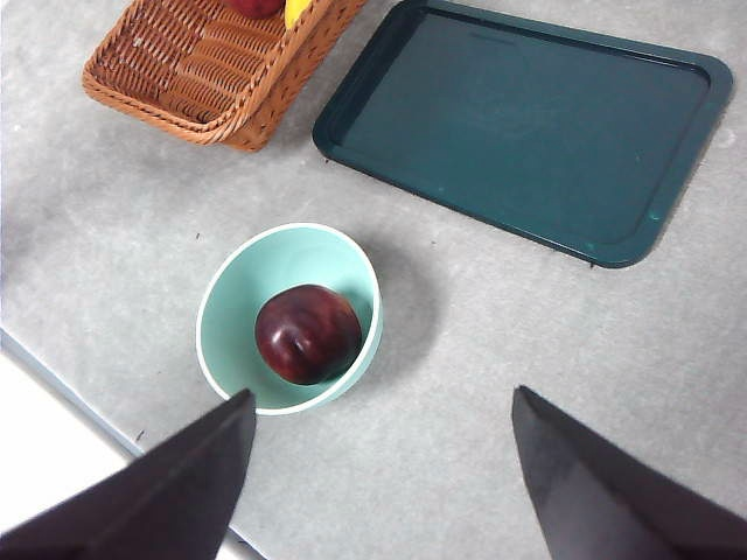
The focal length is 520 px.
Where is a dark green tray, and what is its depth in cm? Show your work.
Position in the image: (525, 130)
Edge pixels: (364, 48), (691, 175)
Apparent size = sqrt((691 - 364)^2 + (175 - 48)^2) = 351 px
Physical size ≈ 27.0 cm
Distance = focal length * physical size / apparent size = 520 * 27.0 / 351 = 40.0 cm
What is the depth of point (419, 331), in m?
0.345
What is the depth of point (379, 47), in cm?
44.3
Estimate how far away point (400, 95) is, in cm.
41.9
